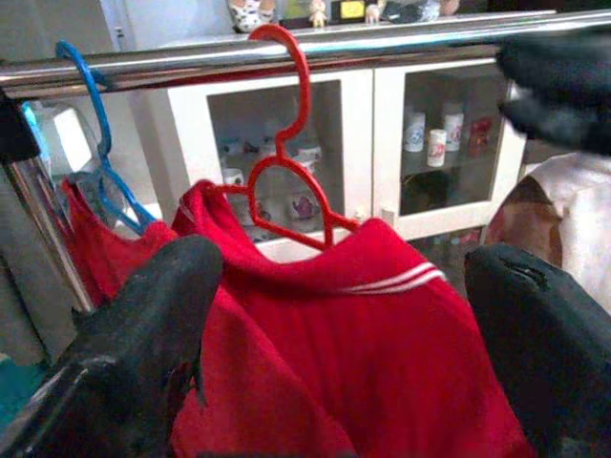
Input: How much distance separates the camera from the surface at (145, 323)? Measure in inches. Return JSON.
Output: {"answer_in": 2.5}
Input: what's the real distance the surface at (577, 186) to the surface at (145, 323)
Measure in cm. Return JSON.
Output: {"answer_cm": 40.7}
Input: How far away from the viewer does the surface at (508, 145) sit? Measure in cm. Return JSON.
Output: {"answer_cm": 84.2}
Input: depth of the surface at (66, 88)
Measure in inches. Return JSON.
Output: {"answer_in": 7.4}
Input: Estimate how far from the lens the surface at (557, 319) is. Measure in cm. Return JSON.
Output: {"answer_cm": 6.7}
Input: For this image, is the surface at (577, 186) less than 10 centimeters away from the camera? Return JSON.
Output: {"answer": false}
